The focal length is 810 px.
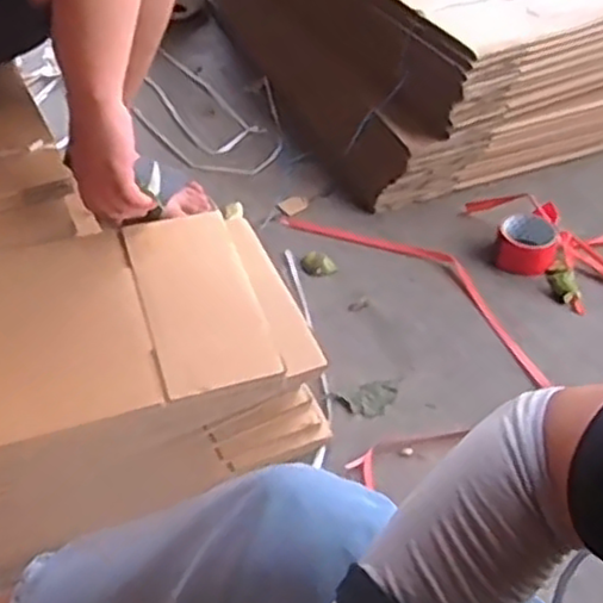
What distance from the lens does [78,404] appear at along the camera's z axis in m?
0.79

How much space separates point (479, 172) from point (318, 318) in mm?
375

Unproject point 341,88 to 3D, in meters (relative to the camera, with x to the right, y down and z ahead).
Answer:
(0.061, -0.326, 1.232)

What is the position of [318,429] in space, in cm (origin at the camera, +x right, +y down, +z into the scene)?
(2.0, 14.5, 92.9)

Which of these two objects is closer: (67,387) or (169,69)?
(67,387)

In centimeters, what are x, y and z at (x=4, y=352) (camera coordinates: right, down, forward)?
(-29.1, 4.9, 82.3)

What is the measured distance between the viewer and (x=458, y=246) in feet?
3.84

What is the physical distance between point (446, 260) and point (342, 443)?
1.110 feet

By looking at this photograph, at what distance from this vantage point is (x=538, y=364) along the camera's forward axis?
1.04 metres

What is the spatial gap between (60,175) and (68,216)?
2.19 inches

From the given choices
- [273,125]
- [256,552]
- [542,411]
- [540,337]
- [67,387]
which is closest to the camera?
[542,411]

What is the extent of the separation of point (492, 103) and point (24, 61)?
0.87 m

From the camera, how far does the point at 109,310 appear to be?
2.840 ft

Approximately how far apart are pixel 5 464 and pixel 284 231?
0.52 metres

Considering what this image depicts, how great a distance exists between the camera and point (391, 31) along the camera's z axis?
45.30 inches

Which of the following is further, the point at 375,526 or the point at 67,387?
the point at 67,387

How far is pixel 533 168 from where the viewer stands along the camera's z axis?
1264 millimetres

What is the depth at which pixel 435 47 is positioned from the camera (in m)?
1.09

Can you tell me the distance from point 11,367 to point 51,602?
0.901 ft

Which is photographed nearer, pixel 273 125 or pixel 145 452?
pixel 145 452

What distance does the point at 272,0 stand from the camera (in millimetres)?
1348

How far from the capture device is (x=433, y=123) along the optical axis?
3.662 feet

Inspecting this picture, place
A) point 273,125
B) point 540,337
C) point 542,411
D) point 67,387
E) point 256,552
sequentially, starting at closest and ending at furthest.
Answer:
1. point 542,411
2. point 256,552
3. point 67,387
4. point 540,337
5. point 273,125
